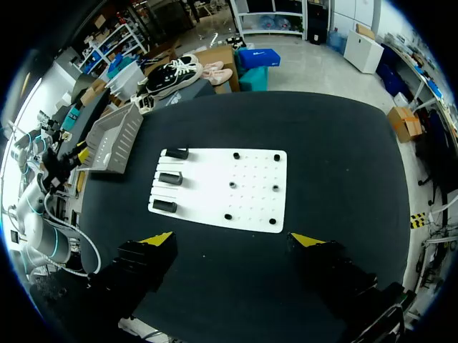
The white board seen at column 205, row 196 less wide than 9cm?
nope
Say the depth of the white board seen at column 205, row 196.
11.6in
